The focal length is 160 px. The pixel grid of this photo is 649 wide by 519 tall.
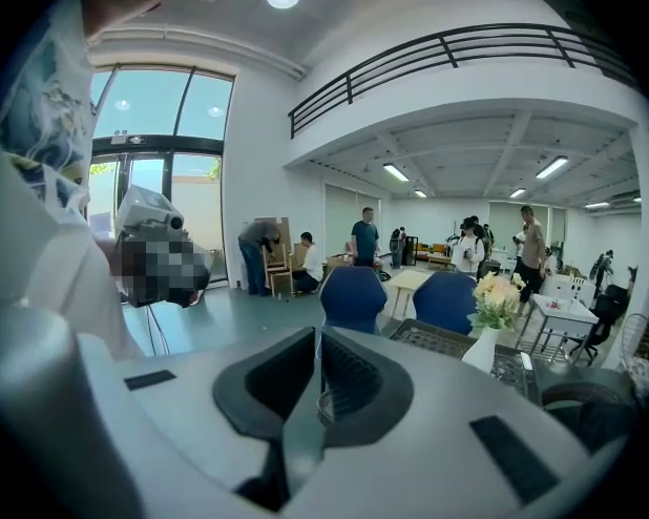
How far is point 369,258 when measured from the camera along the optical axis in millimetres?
3027

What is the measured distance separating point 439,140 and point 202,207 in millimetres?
4306

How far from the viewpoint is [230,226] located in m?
2.544

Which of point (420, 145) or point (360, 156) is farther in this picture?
point (360, 156)

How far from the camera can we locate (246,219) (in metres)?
2.710

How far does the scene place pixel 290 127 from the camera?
2.811 metres

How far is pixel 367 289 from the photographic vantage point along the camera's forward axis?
107.2 centimetres

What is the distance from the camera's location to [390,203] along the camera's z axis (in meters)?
5.535

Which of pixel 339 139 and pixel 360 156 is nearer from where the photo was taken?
pixel 339 139

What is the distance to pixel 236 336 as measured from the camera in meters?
1.532

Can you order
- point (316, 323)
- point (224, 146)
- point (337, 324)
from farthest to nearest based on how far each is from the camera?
point (224, 146), point (316, 323), point (337, 324)

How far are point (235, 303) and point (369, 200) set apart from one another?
5.001 m

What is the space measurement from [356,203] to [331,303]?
4.435 meters

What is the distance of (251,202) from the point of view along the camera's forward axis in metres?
2.707

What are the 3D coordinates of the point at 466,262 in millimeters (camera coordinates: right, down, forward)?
(2066, 61, 1861)

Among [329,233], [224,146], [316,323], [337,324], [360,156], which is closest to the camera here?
[337,324]

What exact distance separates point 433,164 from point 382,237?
3.238m

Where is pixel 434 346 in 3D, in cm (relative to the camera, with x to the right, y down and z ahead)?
(45.3, 36.3, 54.1)

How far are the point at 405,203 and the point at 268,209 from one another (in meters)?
4.906

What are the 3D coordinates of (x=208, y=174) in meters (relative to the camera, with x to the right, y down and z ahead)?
(-2.112, -1.518, 2.260)

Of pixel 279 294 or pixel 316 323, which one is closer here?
pixel 316 323

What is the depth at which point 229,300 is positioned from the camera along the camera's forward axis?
226.8cm

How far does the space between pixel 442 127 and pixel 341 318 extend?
2.880 m
